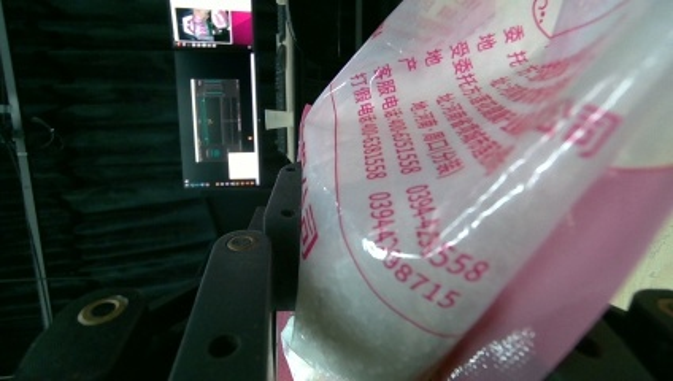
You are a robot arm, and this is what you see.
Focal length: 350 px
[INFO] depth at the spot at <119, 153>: 2.2 m
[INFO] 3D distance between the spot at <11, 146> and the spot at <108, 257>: 0.9 m
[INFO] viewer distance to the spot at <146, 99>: 2.2 m
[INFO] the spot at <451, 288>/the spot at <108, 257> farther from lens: the spot at <108, 257>
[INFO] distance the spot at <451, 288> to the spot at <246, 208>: 2.2 m
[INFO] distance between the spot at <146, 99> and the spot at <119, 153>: 0.4 m
